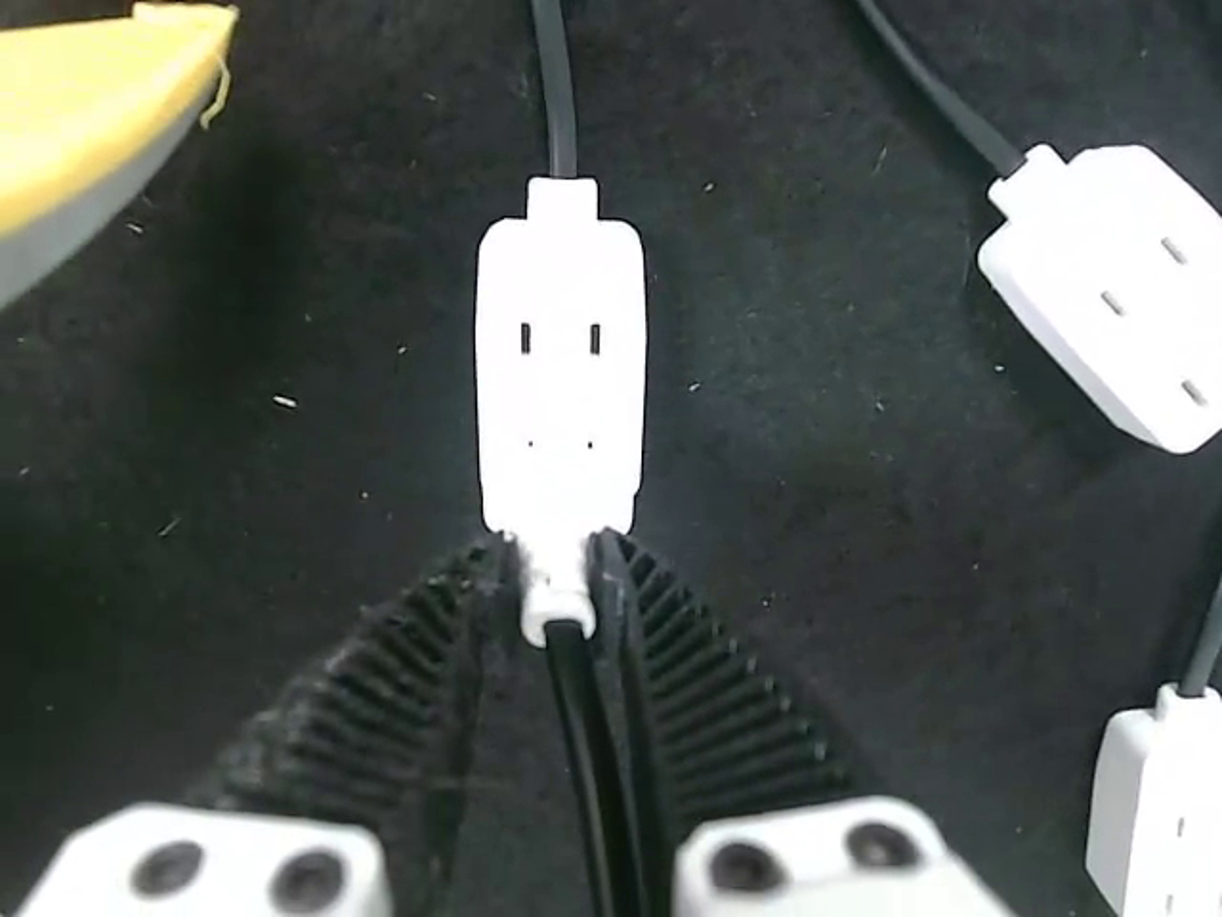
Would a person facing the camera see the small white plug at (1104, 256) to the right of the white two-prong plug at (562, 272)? no
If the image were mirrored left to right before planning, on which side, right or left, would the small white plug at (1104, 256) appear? left
